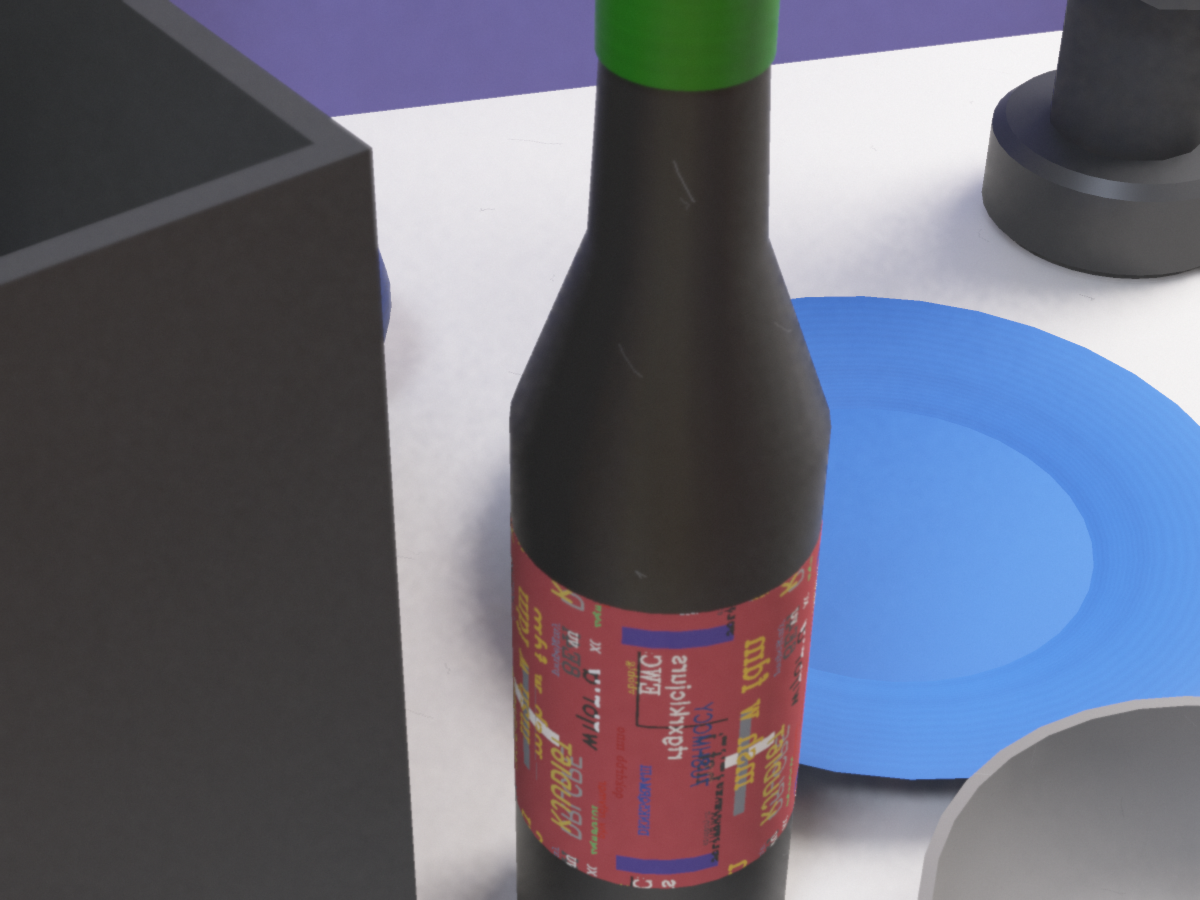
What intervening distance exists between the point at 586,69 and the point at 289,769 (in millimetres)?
583

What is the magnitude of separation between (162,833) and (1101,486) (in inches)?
12.57

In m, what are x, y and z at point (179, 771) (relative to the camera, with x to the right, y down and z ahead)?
(-0.070, 0.053, 0.361)

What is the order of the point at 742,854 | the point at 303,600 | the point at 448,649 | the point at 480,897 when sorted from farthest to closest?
the point at 448,649
the point at 480,897
the point at 742,854
the point at 303,600

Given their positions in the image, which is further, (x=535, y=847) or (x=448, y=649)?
(x=448, y=649)

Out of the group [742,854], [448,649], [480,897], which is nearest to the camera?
[742,854]

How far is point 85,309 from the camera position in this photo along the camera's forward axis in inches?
11.85

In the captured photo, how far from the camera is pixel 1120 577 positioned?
569 mm

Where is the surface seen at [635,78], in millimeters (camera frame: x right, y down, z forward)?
(6, -59, 348)

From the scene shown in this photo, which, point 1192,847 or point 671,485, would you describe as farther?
point 1192,847

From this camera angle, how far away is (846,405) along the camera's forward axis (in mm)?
631

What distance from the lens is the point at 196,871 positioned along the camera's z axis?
376mm

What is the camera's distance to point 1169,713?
0.494 m

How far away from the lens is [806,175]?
0.742 meters

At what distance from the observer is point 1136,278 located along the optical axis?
69.3 centimetres

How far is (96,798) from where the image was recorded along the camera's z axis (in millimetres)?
351

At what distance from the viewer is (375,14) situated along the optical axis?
34.52 inches

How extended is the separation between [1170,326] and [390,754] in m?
0.364

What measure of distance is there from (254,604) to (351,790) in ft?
0.182

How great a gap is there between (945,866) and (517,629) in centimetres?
10.9

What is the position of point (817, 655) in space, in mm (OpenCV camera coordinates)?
(55, 52, 549)

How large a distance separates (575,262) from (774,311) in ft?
0.119
